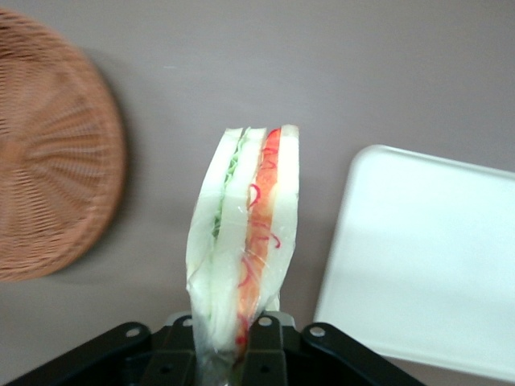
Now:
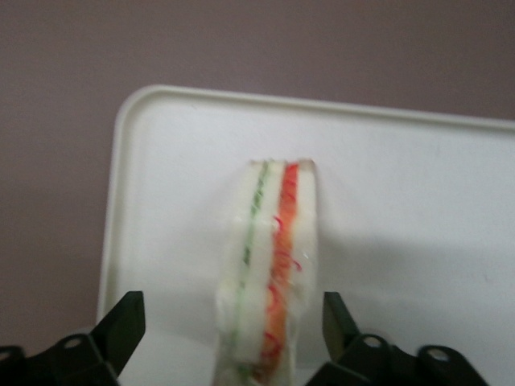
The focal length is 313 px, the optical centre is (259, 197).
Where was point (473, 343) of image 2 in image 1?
out of view
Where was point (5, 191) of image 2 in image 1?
hidden
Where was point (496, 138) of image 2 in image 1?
out of view
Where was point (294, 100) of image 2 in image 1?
[458, 159]
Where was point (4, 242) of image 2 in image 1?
hidden
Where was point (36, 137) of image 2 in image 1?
hidden
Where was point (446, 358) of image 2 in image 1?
on the gripper
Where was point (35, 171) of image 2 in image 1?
hidden
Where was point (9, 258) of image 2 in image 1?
hidden
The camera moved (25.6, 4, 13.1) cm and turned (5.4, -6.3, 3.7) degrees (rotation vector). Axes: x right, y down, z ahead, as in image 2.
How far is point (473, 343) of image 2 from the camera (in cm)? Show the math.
Same point in image 1: out of view, so can't triangulate
Estimated depth ≈ 22.2 cm
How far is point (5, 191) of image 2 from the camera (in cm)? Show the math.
Same point in image 1: hidden, so can't triangulate
Estimated depth ≈ 25.7 cm
